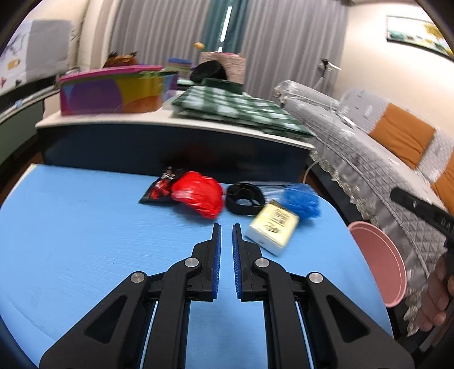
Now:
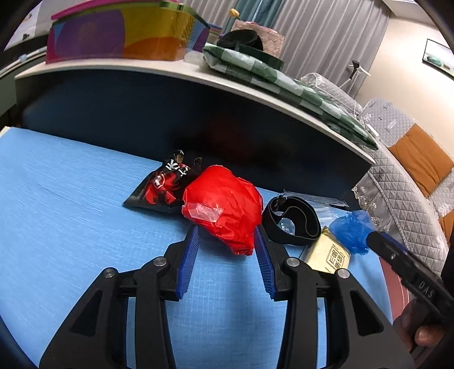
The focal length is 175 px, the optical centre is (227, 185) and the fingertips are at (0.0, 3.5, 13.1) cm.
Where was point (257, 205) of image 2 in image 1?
[218, 190]
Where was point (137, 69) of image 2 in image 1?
[133, 122]
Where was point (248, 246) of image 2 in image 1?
[211, 212]
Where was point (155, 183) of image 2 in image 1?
[156, 186]
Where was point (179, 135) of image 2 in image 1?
[167, 157]
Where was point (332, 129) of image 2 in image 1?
[266, 133]
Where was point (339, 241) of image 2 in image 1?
[284, 207]
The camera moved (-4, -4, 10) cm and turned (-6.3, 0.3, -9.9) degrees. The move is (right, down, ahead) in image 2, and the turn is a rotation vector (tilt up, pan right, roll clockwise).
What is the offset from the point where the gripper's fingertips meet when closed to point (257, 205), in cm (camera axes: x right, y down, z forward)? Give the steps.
Match in image 1: (218, 190)
Lens distortion: small
With the camera's turn undone = (218, 190) rotated by (6.3, -0.3, 9.9) degrees = (218, 169)
Parallax in x = 218 - 257 = -39 px
Pixels from centre = 218 - 227 = -9 px
Depth = (focal length * move right - pixels from centre * move ahead) / parallax = (175 * (-4) - (-9) * 10) / (-39) = (-700 - (-90)) / (-39) = -610 / (-39) = 15.6 cm
Right of the camera: about 2.8 cm
Down from the camera: about 1.9 cm
From the fingertips = (right, down, depth) - fingertips = (2.8, 1.9, 15.6) - (0.0, 3.5, 13.1) = (2.8, -1.6, 2.5) cm
Between the fingers? no
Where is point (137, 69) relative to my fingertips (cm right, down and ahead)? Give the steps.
Match in image 1: (133, 122)
Lens distortion: too large to triangulate
Depth: about 11.5 cm
Right of the camera: about -8.0 cm
Down from the camera: about -10.3 cm
From the fingertips = (right, down, depth) - fingertips = (-8.0, -10.3, 11.5) - (0.0, 3.5, 13.1) = (-8.0, -13.8, -1.6) cm
Between the fingers? no
